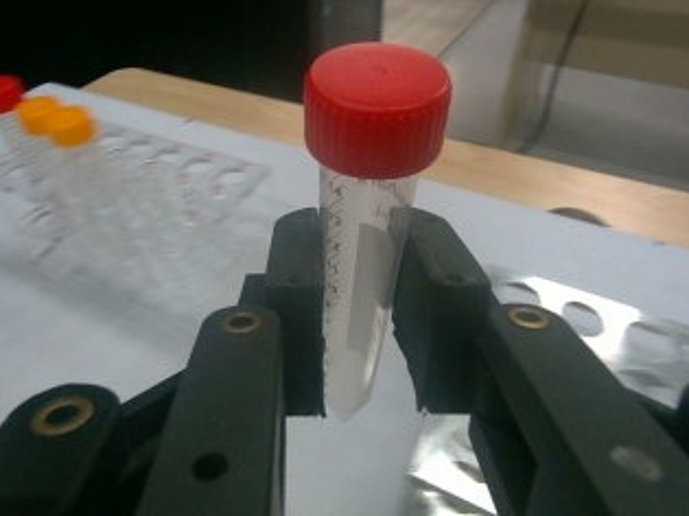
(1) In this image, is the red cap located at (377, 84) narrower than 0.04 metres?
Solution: Yes.
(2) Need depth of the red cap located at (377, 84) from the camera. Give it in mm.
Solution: 62 millimetres.
